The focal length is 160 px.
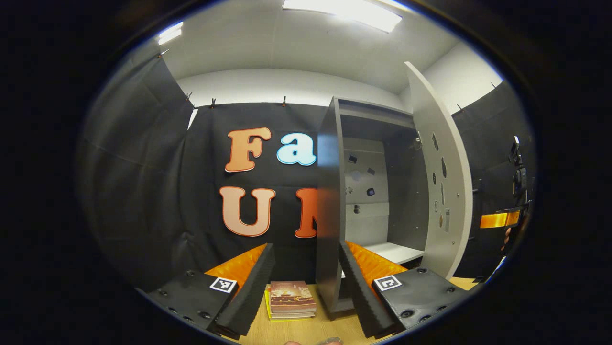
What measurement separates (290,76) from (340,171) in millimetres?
1880

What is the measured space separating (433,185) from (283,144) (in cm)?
77.4

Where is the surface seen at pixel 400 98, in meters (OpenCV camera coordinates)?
(1.502, -1.340, 1.791)

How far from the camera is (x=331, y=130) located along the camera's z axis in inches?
19.44

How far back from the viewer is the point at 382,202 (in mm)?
651

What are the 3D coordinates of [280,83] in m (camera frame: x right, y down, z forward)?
(-0.305, -1.266, 1.571)

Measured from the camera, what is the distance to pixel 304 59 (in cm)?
147.7

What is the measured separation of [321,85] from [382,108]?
4.949 feet

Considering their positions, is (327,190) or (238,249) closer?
(327,190)

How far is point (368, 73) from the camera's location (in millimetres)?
1523

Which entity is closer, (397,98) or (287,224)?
(287,224)

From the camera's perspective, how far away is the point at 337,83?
167.0 centimetres

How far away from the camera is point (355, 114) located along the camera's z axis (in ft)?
1.542

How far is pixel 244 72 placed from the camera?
1.528m

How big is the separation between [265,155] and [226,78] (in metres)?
1.709

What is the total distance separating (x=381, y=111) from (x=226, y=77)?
2074mm

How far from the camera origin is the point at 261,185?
764 mm

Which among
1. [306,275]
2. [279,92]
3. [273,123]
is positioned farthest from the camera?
[279,92]

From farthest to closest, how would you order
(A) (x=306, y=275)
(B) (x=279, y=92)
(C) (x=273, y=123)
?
1. (B) (x=279, y=92)
2. (C) (x=273, y=123)
3. (A) (x=306, y=275)

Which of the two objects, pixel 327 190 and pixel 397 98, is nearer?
pixel 327 190

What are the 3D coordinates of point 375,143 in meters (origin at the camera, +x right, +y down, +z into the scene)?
(0.367, -0.183, 0.731)

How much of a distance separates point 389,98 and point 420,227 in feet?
7.034

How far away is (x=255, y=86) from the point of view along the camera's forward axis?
1.520 m
